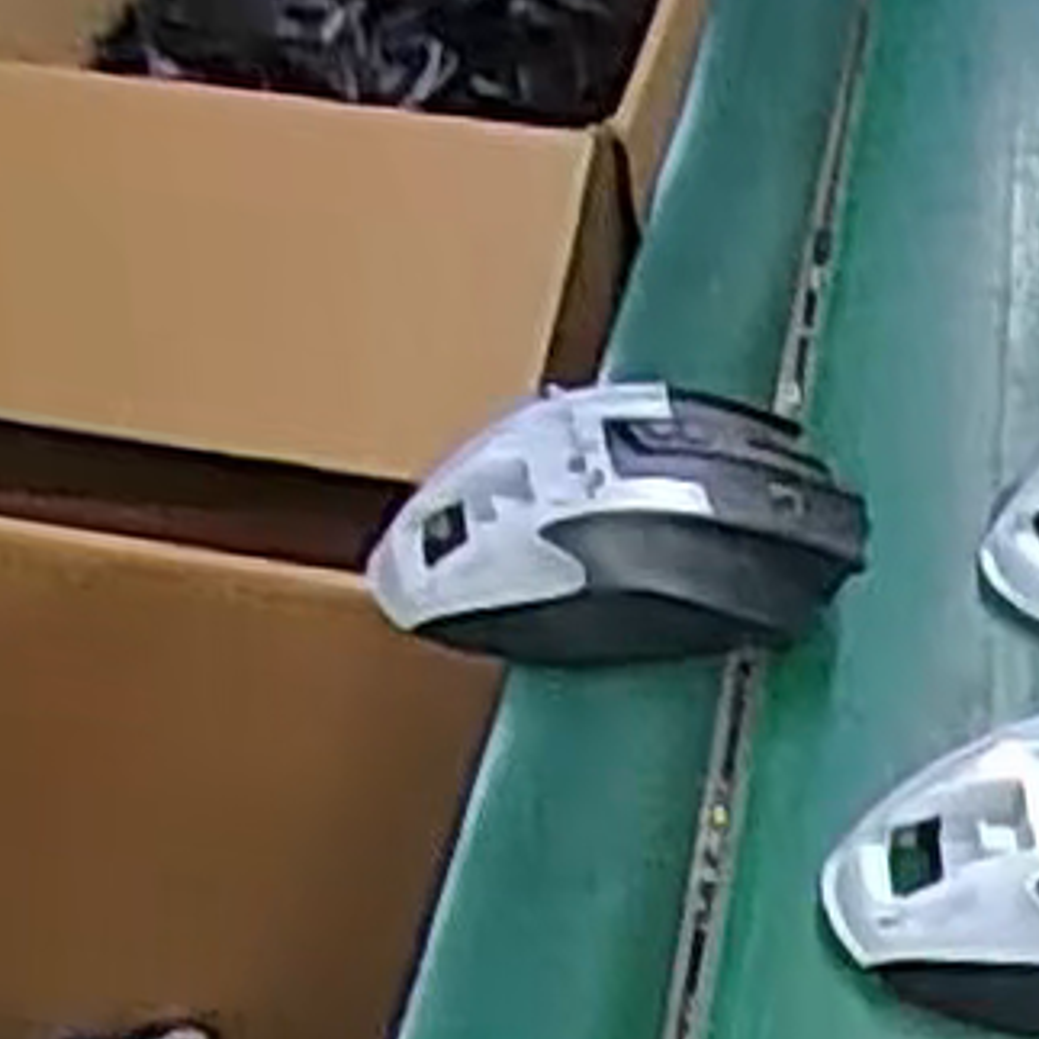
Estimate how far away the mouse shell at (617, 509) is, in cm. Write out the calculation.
Opposite edges: (381, 530), (868, 530)
True size ~ 11.6 cm
Apparent size = 868 - 381 = 487 px
Focal length ~ 2490 px
Distance from the camera = focal length * true size / apparent size = 2490 * 11.6 / 487 = 59.3 cm
